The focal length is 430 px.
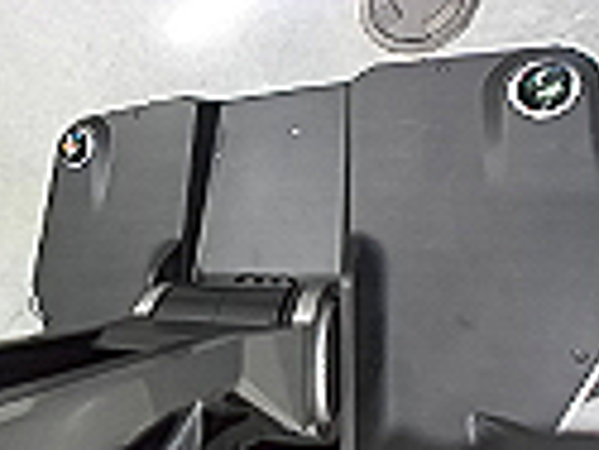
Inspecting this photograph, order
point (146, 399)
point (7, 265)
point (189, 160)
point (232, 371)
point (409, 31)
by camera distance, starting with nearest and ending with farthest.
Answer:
point (146, 399), point (232, 371), point (189, 160), point (409, 31), point (7, 265)

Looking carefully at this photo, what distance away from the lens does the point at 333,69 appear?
0.766 m

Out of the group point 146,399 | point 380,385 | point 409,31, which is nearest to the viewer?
point 146,399

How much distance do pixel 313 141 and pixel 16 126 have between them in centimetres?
75.8

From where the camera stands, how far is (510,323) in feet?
1.226

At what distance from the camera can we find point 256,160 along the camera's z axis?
530 millimetres

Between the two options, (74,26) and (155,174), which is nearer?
(155,174)

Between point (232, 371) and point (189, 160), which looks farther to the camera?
point (189, 160)

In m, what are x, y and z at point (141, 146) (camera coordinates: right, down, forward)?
(-0.202, -0.101, 0.542)

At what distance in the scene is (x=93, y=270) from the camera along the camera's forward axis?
52.3 cm

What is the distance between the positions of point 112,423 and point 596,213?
0.392m

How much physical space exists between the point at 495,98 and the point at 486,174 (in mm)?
75

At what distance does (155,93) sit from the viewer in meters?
0.895

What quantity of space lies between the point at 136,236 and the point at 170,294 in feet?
0.490

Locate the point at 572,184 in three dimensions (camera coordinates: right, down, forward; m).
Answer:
(0.233, -0.035, 0.383)

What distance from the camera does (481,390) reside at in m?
0.367

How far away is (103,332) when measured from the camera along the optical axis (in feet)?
0.931

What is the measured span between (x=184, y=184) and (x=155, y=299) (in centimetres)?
16.3

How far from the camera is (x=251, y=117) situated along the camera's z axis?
1.819ft

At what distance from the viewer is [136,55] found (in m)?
0.919

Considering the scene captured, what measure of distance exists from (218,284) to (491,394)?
29.1 cm

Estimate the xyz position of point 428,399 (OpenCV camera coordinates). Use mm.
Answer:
(109, 149, 373)
